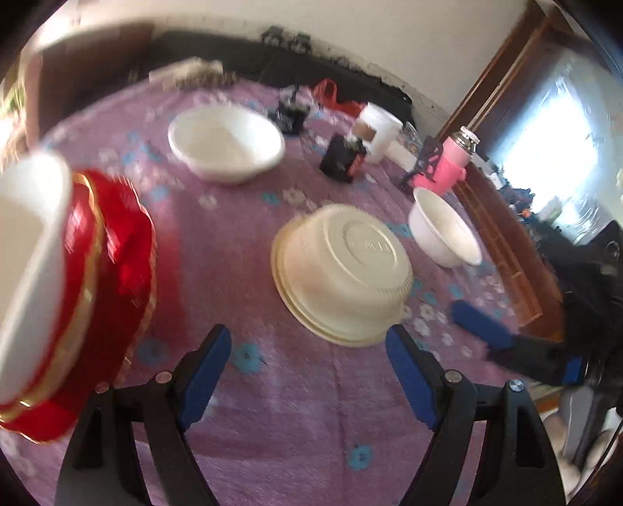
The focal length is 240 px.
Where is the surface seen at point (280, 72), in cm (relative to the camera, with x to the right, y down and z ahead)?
(-16.4, -107.6, 103.3)

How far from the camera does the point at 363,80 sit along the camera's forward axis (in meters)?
1.12

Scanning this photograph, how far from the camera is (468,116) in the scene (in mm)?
1143

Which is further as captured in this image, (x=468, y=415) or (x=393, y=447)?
(x=393, y=447)

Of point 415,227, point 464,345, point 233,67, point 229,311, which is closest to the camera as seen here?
point 229,311

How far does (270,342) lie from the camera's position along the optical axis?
0.17 meters

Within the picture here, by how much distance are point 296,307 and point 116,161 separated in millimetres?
268

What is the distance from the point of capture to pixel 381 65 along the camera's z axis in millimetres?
1169

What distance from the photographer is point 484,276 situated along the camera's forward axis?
38.8cm

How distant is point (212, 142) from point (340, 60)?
1.49m

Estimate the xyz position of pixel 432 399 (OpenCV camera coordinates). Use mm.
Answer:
(41, 45, 62)

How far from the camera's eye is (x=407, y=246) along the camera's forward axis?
313 mm

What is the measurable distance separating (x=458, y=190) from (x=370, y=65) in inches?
40.48

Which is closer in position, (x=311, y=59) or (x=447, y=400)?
(x=447, y=400)

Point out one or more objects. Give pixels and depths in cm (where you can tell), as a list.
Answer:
- pink-sleeved bottle (447, 167): 40.6 cm
- white container (379, 130)
- purple flowered cloth (272, 408): 13.9 cm
- cream ribbed bowl (343, 272): 17.2 cm
- white bowl (226, 143): 26.9 cm
- black box (343, 159): 31.0 cm

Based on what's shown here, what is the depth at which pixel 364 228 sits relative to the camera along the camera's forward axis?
0.21 m

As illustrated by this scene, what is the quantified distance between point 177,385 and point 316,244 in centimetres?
14.0

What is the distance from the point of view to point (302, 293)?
0.615 feet
